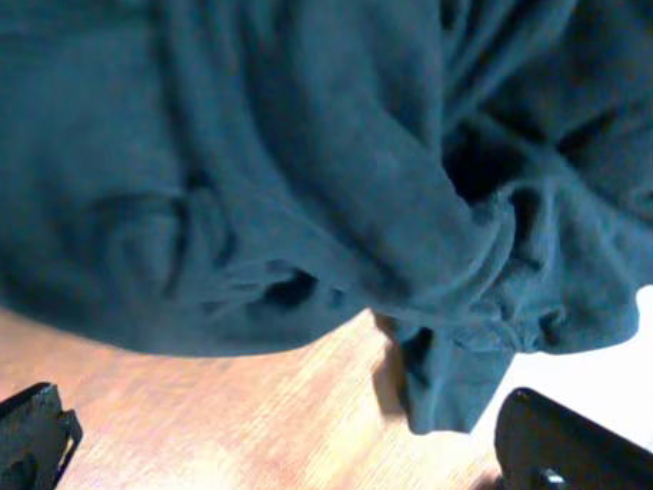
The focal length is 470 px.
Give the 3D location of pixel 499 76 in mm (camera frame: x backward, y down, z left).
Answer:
(-202, -71, -72)

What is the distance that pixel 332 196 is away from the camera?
0.591 feet

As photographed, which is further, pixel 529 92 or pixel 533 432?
pixel 529 92

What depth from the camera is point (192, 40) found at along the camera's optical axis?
0.584 feet

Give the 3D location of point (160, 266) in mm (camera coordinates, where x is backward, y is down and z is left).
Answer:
(-200, 10, 74)

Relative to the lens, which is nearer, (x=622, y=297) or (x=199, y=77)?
(x=199, y=77)

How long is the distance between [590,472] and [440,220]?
11.3 cm

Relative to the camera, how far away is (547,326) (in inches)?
9.30

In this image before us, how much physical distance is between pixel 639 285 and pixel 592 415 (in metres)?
0.082

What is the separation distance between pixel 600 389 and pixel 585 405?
12mm

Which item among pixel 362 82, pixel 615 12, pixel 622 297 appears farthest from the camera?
pixel 622 297

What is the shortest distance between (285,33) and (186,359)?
0.503 ft

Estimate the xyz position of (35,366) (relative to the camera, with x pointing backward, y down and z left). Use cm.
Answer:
(-20.8, 5.8, 13.9)

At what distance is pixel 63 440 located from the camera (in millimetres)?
91

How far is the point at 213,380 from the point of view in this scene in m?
0.226

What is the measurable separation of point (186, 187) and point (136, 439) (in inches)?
5.15

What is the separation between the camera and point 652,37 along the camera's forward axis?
0.666 ft

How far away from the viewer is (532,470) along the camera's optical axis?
8.8 centimetres

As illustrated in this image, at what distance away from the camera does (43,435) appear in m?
0.083

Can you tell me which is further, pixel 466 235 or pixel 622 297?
pixel 622 297

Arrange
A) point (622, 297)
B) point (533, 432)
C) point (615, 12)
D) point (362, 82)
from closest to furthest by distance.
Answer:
point (533, 432) < point (362, 82) < point (615, 12) < point (622, 297)

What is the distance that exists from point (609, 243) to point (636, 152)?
0.133 feet

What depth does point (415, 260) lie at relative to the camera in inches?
7.08
